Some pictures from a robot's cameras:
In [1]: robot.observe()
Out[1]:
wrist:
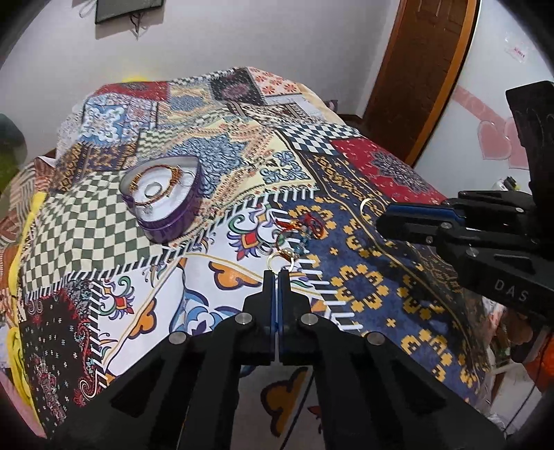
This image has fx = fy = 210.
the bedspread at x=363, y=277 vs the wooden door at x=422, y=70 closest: The bedspread.
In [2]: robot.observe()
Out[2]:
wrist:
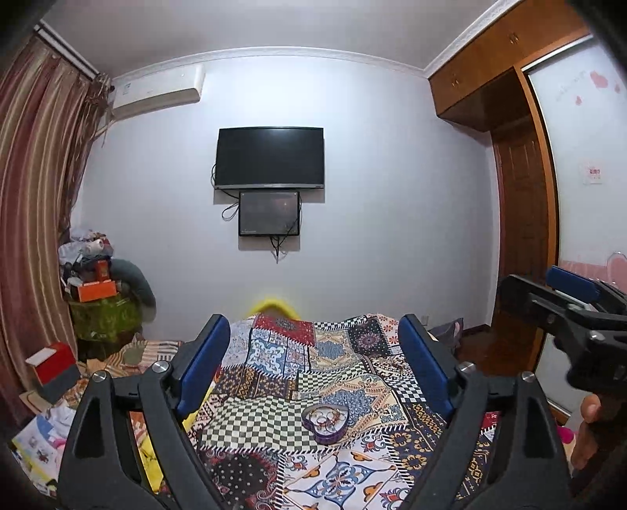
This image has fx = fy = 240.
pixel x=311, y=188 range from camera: 61.2in.
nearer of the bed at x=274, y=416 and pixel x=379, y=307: The bed at x=274, y=416.
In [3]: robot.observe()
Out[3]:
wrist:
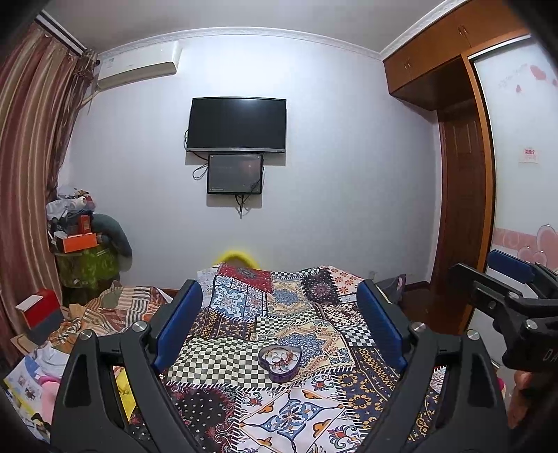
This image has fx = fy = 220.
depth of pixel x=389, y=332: 3.6in.
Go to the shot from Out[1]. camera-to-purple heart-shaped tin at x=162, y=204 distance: 7.3in.
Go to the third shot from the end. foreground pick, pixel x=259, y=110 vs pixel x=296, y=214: Pixel x=296, y=214.
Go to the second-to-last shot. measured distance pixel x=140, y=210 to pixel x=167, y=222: 10.9in.
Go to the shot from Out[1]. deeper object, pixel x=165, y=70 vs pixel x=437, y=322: Pixel x=165, y=70.
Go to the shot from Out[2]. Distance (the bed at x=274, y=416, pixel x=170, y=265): 56.7in.
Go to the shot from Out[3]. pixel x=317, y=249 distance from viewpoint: 68.3in.
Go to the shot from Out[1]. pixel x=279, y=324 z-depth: 3.2in.
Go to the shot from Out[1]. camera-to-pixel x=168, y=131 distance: 15.4in.
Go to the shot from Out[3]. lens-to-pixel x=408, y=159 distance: 69.7in.
